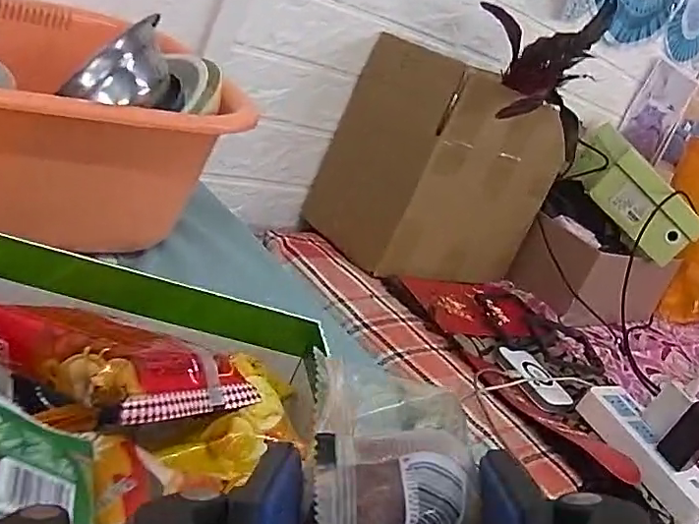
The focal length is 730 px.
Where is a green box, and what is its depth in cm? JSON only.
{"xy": [59, 269], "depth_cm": 32.4}
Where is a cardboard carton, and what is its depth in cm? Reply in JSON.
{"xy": [433, 171], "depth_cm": 77.3}
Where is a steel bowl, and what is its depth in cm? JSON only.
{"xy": [123, 73], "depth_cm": 39.8}
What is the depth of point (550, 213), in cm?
96.3
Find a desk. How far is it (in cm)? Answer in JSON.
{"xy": [236, 250], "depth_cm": 56.0}
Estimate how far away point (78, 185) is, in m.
0.40
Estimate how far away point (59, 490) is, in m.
0.18
